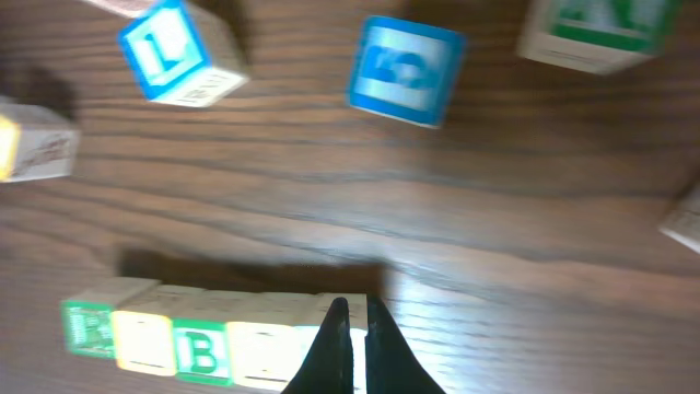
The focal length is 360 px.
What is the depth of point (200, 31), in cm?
13.7
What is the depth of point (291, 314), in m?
0.152
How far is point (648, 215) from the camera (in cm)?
13.1
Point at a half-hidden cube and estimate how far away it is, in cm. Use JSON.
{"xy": [178, 44], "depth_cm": 13.4}
